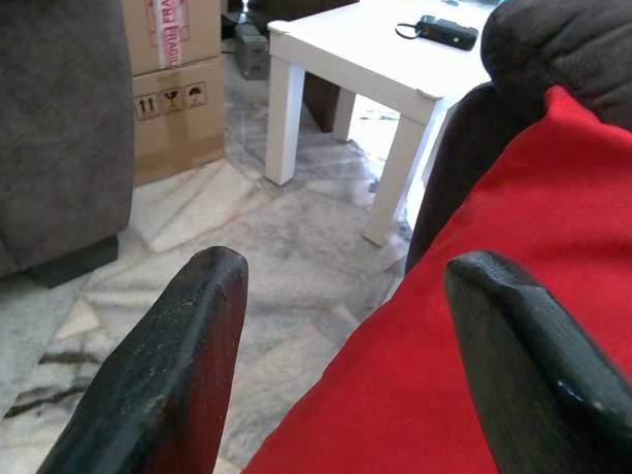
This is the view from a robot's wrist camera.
> Is the spot at (519, 159) in excess of 160 mm from the lens? (Y/N)
Y
> Camera-to-spot at (500, 335) range, in mm? No need to be exact.
Close to 73 mm.
> Quick one: the spot at (251, 232) nearer the lens than the spot at (547, 259)? (Y/N)
N
> How much distance separates the camera from the spot at (333, 138), in mm? No need to be exact.
I'd estimate 1152 mm.
> Next, the distance between the spot at (384, 225) and the spot at (547, 259). In mm, please. No need to be exact.
I get 598 mm.
